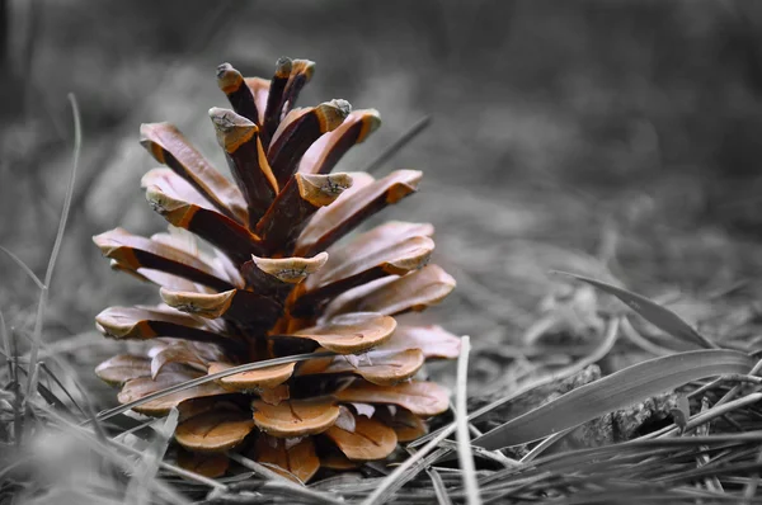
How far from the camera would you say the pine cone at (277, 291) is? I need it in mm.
The camera is 189 millimetres from the pine cone at (277, 291).

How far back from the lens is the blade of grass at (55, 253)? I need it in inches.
The blade of grass at (55, 253) sits about 7.1 inches away.

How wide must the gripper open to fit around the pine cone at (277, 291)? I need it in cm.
I'd say 6.5 centimetres.

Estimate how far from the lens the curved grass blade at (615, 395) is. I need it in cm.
I'd say 17.9 centimetres.

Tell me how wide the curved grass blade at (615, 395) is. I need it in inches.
Probably around 0.2 inches.

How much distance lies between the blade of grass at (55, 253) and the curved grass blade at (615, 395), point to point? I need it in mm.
Just about 101 millimetres.

